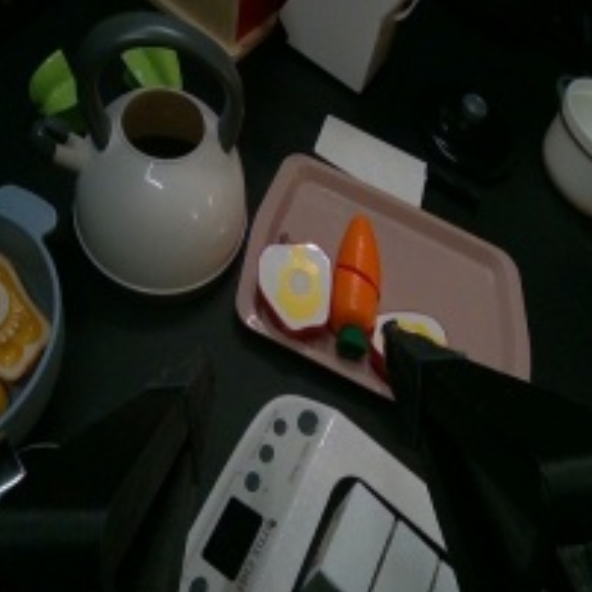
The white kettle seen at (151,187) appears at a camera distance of 28.6 cm.
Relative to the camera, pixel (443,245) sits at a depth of 40.8 cm.
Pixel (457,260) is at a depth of 40.6 cm.
